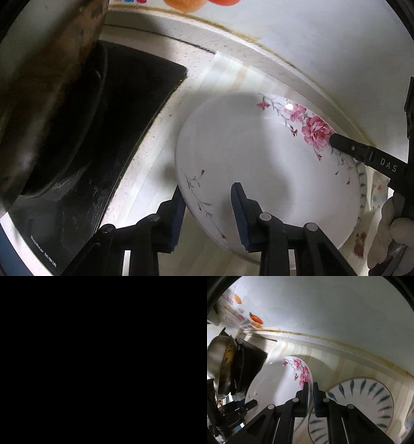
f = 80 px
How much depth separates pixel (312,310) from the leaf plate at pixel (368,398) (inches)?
1.3 inches.
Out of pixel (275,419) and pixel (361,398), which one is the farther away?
pixel (361,398)
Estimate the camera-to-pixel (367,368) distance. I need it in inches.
That's 5.6 inches.
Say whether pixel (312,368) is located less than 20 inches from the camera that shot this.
Yes.
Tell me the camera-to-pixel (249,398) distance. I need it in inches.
I'd estimate 6.4 inches.
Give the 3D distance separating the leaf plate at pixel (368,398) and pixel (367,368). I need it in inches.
About 2.7 inches.
